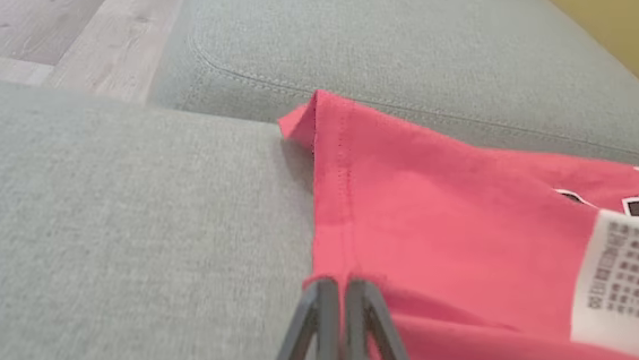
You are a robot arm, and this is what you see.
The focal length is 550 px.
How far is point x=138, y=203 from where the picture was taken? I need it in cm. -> 23.1 centimetres
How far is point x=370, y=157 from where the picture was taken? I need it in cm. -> 24.5 centimetres
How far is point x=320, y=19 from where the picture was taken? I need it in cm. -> 53.9 centimetres
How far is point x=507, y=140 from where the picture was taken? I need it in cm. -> 49.6 centimetres
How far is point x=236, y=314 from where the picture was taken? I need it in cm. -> 18.5 centimetres
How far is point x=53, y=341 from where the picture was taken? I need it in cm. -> 16.4 centimetres
